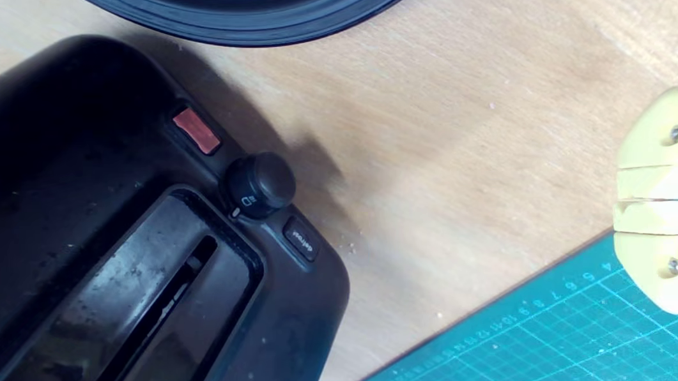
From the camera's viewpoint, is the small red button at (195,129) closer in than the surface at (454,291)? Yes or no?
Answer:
yes
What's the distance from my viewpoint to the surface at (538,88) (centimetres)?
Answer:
24.6 centimetres
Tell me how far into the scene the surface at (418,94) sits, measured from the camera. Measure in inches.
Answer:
10.6 inches
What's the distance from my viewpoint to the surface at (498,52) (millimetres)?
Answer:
242 millimetres
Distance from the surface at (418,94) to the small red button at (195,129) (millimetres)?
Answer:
124 millimetres
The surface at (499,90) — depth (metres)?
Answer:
0.253 metres
